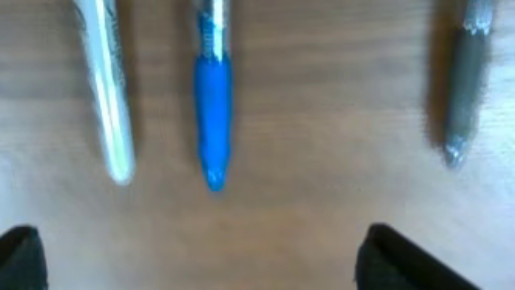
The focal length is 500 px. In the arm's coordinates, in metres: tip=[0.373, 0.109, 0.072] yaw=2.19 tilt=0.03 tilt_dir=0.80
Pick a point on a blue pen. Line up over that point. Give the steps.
Blue pen: at (207, 28)
Going straight down, the gripper lands at: (205, 76)
Offset right in the image ≈ 0.000 m
Offset up in the image ≈ 0.016 m
Image right, in the arm's axes = (cos(yaw), sin(yaw)) = (cos(2.19), sin(2.19)) = (-0.580, 0.814)
Image up, in the arm's axes = (-sin(yaw), cos(yaw)) = (-0.814, -0.580)
Move = offset right × image right + offset up × image up = 0.000 × (-0.580, 0.814) + 0.016 × (-0.814, -0.580) = (-0.013, -0.009) m
Target = tip + move = (0.373, 0.109) + (-0.013, -0.009) = (0.360, 0.100) m
Length of the move = √((-0.013)² + (-0.009)²) = 0.016 m
Lined up already (within 0.02 m)? 0.016 < 0.02, so yes
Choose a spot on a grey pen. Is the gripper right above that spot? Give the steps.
Grey pen: at (474, 13)
Going straight down, the gripper lands at: (205, 76)
Offset right in the image ≈ 0.082 m
Offset up in the image ≈ 0.020 m
Image right, in the arm's axes = (cos(yaw), sin(yaw)) = (cos(2.19), sin(2.19)) = (-0.580, 0.814)
Image up, in the arm's axes = (-sin(yaw), cos(yaw)) = (-0.814, -0.580)
Move = offset right × image right + offset up × image up = 0.082 × (-0.580, 0.814) + 0.020 × (-0.814, -0.580) = (-0.064, 0.055) m
Target = tip + move = (0.373, 0.109) + (-0.064, 0.055) = (0.309, 0.164) m
Length of the move = √((-0.064)² + 0.055²) = 0.084 m
Lined up (within 0.02 m)? 0.084 ≥ 0.02, so no
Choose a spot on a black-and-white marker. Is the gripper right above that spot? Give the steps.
Black-and-white marker: at (93, 13)
Going straight down, the gripper lands at: (205, 76)
Offset right in the image ≈ -0.032 m
Offset up in the image ≈ 0.022 m
Image right, in the arm's axes = (cos(yaw), sin(yaw)) = (cos(2.19), sin(2.19)) = (-0.580, 0.814)
Image up, in the arm's axes = (-sin(yaw), cos(yaw)) = (-0.814, -0.580)
Move = offset right × image right + offset up × image up = -0.032 × (-0.580, 0.814) + 0.022 × (-0.814, -0.580) = (0.001, -0.039) m
Target = tip + move = (0.373, 0.109) + (0.001, -0.039) = (0.374, 0.070) m
Length of the move = √(0.001² + (-0.039)²) = 0.039 m
Lined up (within 0.02 m)? 0.039 ≥ 0.02, so no
